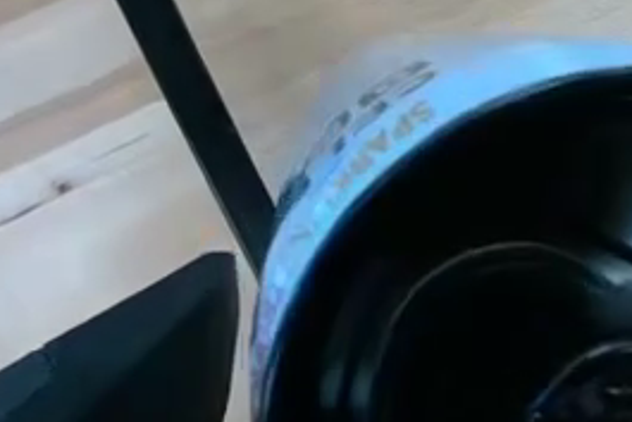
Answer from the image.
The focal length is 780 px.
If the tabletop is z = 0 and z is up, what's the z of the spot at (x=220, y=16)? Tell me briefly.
Its height is 0.0 cm.
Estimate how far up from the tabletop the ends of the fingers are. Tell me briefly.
The tips are 10.1 cm up.
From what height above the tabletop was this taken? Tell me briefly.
The camera is at 20.4 cm.
